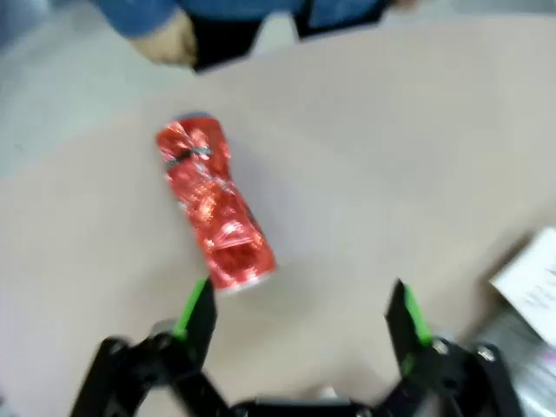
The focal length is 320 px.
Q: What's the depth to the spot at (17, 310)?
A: About 0.23 m.
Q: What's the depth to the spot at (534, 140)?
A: About 0.33 m.
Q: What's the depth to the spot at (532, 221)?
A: About 0.32 m.
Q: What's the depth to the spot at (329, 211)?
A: About 0.27 m.
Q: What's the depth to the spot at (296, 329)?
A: About 0.27 m.
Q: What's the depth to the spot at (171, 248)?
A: About 0.25 m.
